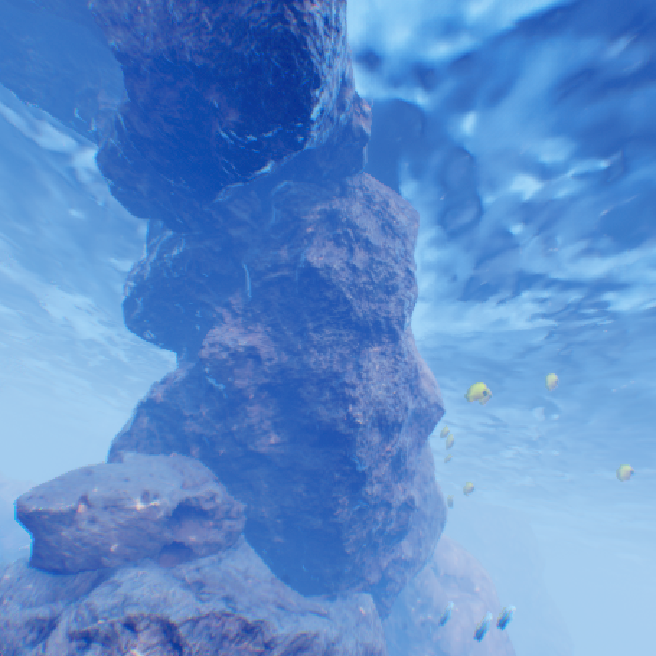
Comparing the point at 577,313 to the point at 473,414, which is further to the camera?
the point at 473,414

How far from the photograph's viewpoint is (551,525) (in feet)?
158

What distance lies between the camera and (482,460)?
3218 cm

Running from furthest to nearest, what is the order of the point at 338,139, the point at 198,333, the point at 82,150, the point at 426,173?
the point at 82,150
the point at 198,333
the point at 426,173
the point at 338,139

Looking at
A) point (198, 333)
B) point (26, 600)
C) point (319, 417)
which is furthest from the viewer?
point (198, 333)

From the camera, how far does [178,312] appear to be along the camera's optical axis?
11.7m

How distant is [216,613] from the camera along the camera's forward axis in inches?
275

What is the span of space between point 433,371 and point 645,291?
32.5ft

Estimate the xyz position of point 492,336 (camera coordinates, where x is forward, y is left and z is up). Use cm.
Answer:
(1672, -616, -31)

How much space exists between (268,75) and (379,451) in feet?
25.1

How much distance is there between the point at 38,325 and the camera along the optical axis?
1183 inches

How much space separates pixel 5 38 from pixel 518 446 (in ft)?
93.0

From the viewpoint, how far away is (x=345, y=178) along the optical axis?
10326 millimetres

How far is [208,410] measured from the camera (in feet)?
35.0

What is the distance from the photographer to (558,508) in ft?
131

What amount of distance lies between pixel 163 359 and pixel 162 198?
70.7 feet

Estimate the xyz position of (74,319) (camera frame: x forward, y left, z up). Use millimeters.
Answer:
(27297, 14174, 521)

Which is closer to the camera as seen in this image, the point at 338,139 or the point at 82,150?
the point at 338,139

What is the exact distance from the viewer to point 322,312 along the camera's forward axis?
10257 millimetres

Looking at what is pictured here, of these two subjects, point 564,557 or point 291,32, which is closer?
point 291,32

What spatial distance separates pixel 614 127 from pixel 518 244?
3960 mm

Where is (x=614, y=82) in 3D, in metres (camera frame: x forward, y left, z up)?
(7.81, -5.15, 4.40)

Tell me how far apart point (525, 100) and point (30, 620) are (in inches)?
463
